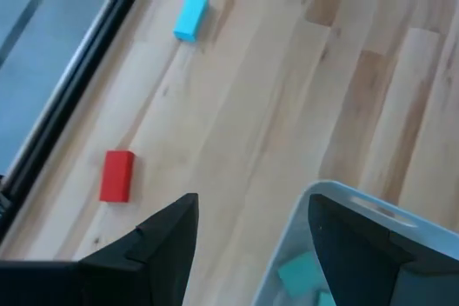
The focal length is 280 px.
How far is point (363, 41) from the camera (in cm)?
34.9
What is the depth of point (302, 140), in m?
0.328
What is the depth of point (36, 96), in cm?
142.6
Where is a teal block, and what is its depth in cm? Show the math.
Location: (189, 21)
Edges: (180, 15), (201, 22)
Size in pixels = sqrt((201 - 180)^2 + (22 - 15)^2) = 22 px
Actual size: about 3.0 cm
Distance = focal length * actual size / size in pixels = 280 * 3.0 / 22 = 38.2 cm
